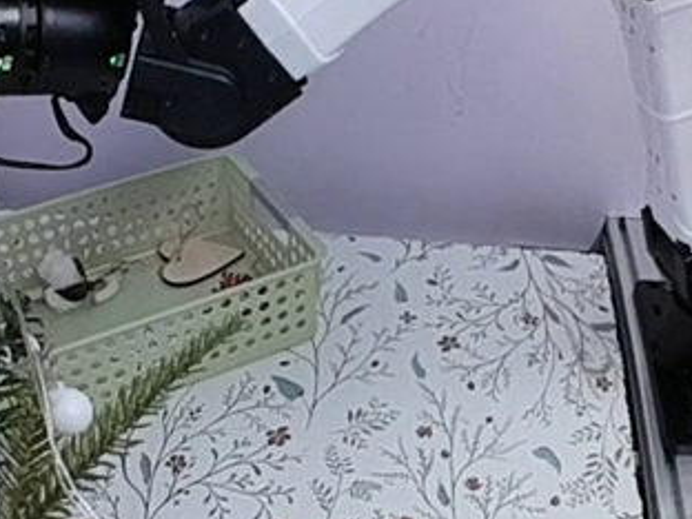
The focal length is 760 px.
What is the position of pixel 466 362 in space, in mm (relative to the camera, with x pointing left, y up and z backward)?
(-96, -82, -590)

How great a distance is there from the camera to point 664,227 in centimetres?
47.2

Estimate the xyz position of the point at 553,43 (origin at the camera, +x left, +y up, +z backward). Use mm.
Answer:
(-190, 199, -657)

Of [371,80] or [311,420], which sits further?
[371,80]

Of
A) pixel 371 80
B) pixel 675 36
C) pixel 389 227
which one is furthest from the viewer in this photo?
pixel 389 227

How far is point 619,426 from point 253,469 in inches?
10.52

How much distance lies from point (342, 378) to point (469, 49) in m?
0.323

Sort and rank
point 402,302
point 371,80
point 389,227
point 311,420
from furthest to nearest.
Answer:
point 389,227, point 371,80, point 402,302, point 311,420

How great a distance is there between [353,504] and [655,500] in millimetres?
205

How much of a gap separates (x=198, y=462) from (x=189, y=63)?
297 millimetres

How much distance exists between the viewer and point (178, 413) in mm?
552

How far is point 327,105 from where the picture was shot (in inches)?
28.91

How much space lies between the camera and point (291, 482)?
0.498m

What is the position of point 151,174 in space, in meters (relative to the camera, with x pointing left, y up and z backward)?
(0.181, 0.079, -0.687)

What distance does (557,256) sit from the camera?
2.301 feet

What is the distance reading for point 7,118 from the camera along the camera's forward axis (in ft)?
2.634

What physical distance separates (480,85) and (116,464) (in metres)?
0.464

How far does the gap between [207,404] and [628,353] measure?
1.111 ft

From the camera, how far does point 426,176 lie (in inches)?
30.00

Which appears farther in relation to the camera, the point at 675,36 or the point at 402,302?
the point at 402,302

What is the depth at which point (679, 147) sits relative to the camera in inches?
16.51

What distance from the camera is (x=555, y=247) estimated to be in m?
0.784

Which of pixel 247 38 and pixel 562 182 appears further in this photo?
pixel 562 182
